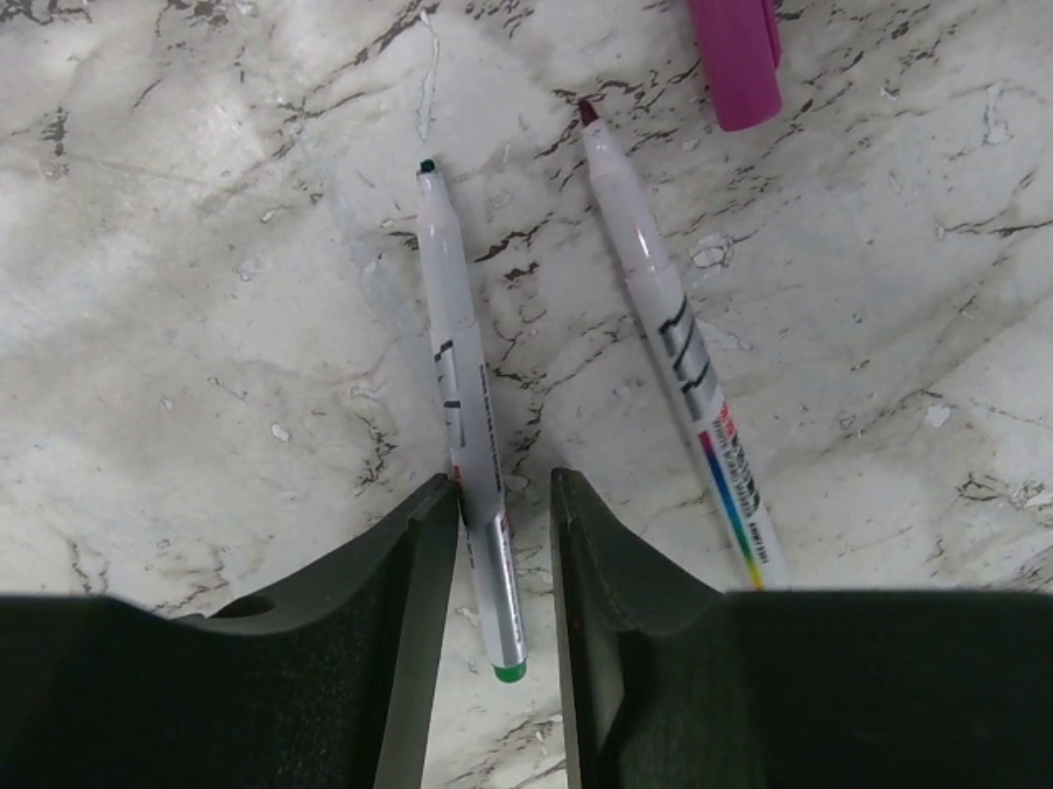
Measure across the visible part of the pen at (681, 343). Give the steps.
Real span ≈ 1.0 cm
Opposite edges: (654, 354), (700, 336)
Span in pixels = √((700 − 654)² + (354 − 336)²) = 49 px
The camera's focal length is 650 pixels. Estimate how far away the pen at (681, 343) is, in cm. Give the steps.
Depth = focal length × real span / span in pixels = 650 × 1.0 / 49 = 13.3 cm
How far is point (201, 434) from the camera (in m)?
0.139
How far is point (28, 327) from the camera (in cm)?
12.6
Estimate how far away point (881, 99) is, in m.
0.119
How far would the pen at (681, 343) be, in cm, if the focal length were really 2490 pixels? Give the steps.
Depth = focal length × real span / span in pixels = 2490 × 1.0 / 49 = 50.8 cm
